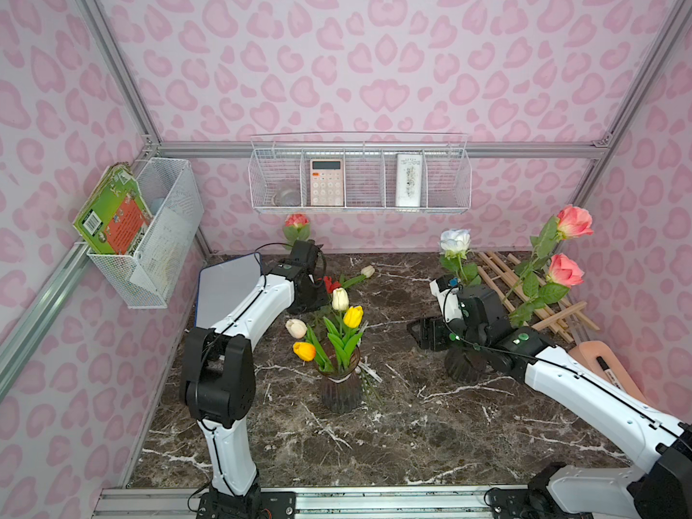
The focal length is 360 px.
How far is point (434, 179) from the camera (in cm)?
103.3
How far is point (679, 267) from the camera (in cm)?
80.2
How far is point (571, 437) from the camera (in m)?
0.845
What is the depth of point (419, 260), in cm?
120.6
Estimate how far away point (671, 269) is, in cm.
81.5
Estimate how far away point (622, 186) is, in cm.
95.4
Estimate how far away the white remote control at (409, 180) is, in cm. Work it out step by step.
Edge pixels: (409, 154), (409, 207)
Actual span ≈ 13.5 cm
Apparent span = 207 − 154 = 53 px
Distance from the camera = focal length × actual span / apparent span = 360 × 13.5 / 53 = 91.7 cm
